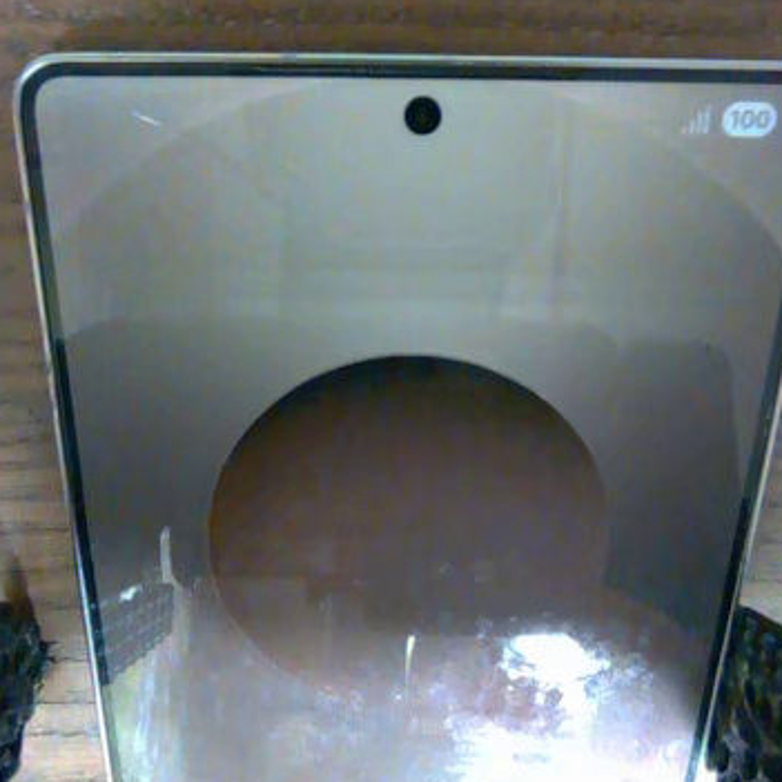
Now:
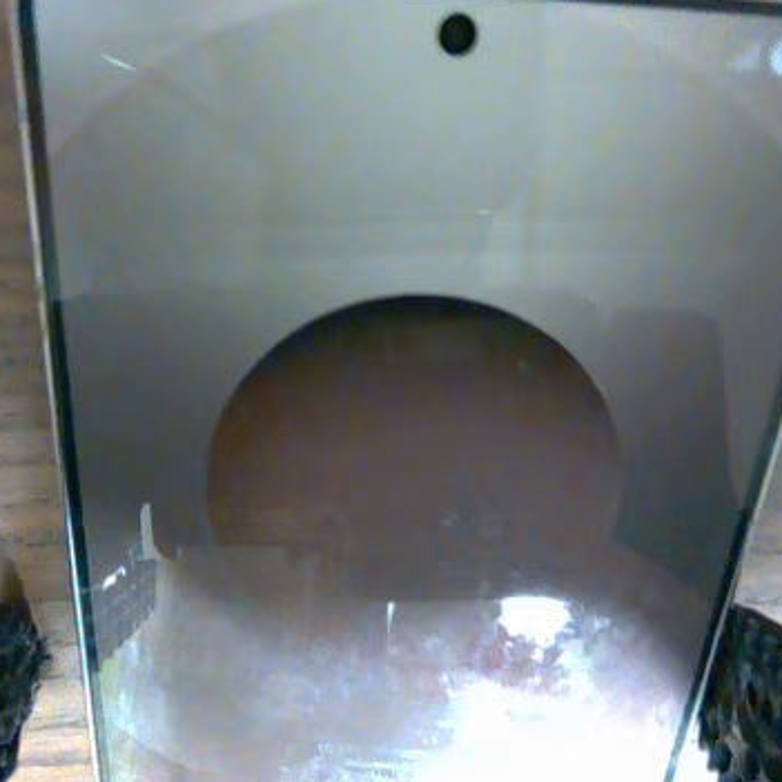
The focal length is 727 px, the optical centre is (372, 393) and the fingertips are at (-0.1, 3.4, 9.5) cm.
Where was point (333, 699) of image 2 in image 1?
[341, 746]
